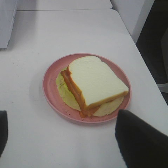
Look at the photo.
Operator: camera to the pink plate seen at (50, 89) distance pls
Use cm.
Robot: 42.6 centimetres
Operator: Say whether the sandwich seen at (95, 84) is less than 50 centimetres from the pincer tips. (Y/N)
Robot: Y
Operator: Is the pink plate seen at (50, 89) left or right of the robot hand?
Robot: Left
